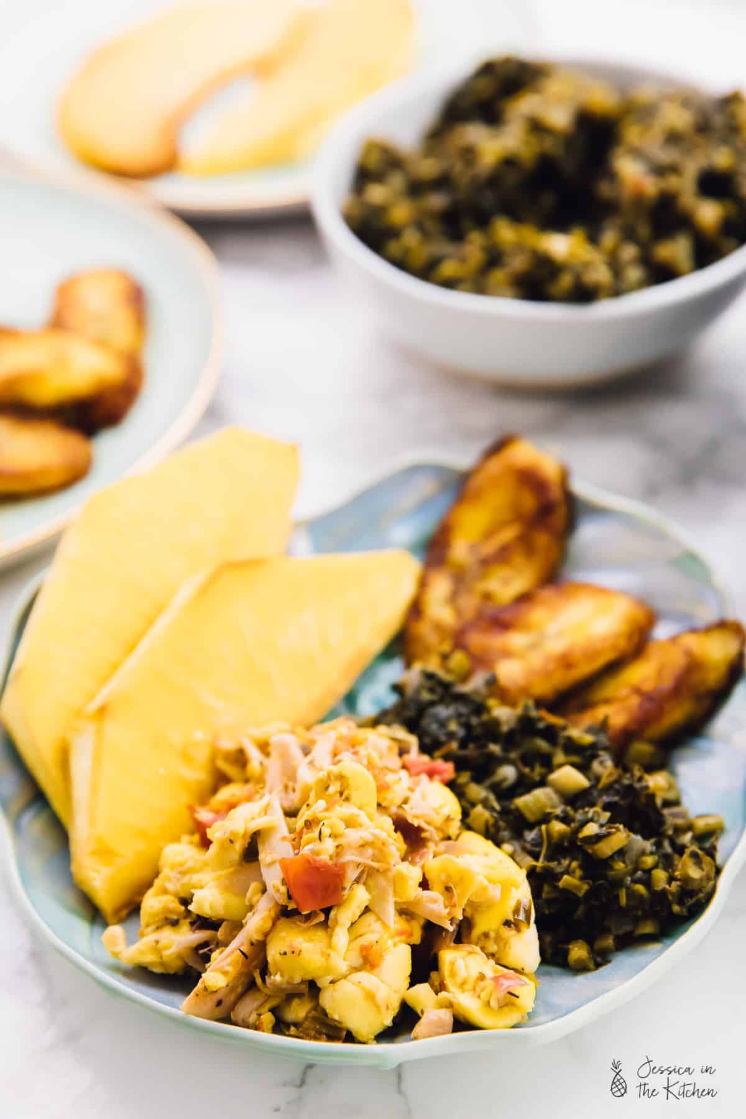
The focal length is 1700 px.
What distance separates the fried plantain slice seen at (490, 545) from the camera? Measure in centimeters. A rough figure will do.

Roughly 57 cm.

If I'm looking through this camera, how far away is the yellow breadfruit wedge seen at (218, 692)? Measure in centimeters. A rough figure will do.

Roughly 50 cm.

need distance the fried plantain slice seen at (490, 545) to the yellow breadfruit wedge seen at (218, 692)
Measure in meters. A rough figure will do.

Roughly 0.12 m.

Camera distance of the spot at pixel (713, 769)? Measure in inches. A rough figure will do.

Roughly 20 in.

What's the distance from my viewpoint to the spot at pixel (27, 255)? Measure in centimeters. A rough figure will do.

Roughly 72 cm.

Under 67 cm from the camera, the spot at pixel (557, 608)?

Yes.

